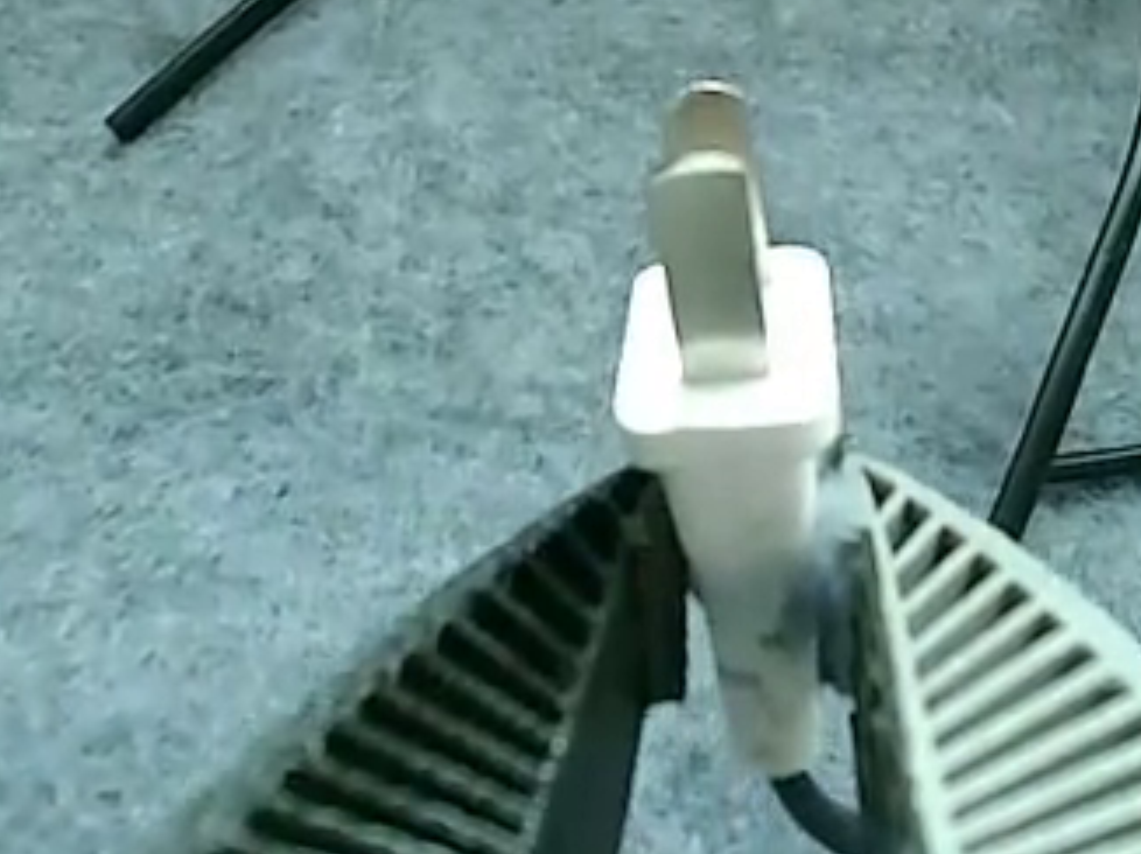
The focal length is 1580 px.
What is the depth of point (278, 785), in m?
0.091
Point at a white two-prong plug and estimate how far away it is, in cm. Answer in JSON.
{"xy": [726, 379], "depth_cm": 11.4}
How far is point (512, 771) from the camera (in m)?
0.095
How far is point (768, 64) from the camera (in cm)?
24.1
